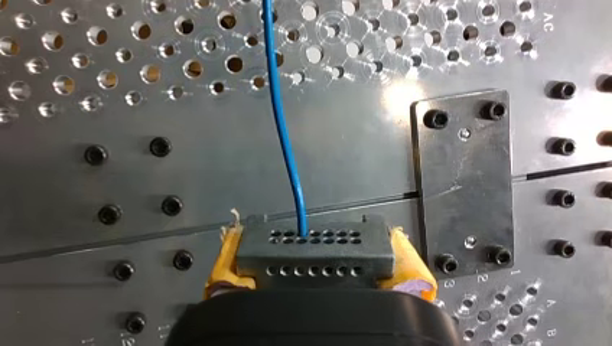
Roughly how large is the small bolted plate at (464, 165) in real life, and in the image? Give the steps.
Physical size ≈ 10.0 cm
Edges: (460, 95), (466, 275)
Apparent size = √((466 - 460)² + (275 - 95)²) = 180 px
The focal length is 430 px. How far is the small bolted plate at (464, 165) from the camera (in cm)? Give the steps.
Distance = focal length · physical size / apparent size = 430 · 10.0 / 180 = 23.9 cm
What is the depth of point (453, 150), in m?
0.230
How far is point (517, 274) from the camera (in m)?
0.254
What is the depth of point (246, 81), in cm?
21.4
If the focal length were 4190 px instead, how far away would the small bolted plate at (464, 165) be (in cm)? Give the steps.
Distance = focal length · physical size / apparent size = 4190 · 10.0 / 180 = 232.8 cm
